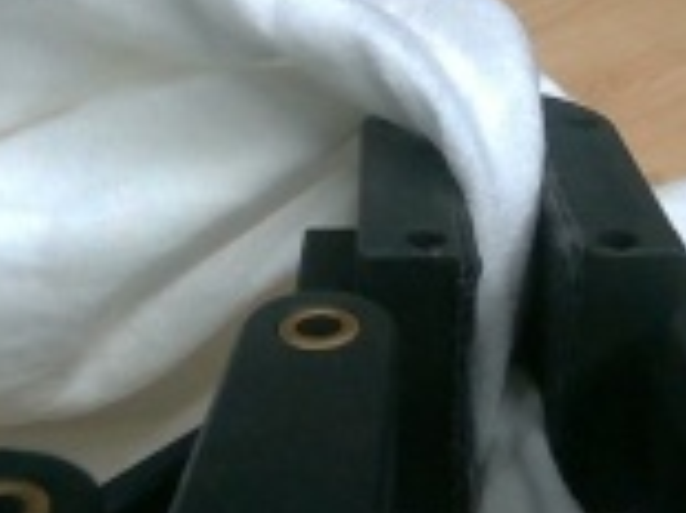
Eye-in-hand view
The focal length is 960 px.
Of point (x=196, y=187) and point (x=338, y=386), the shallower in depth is point (x=338, y=386).
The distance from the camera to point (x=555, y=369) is 8.2 centimeters.
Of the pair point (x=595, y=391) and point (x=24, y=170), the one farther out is point (x=24, y=170).
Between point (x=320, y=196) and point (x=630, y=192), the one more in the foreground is point (x=630, y=192).
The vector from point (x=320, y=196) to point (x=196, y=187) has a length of 1.4 centimeters.
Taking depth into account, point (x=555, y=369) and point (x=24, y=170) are 6.9 centimeters apart.
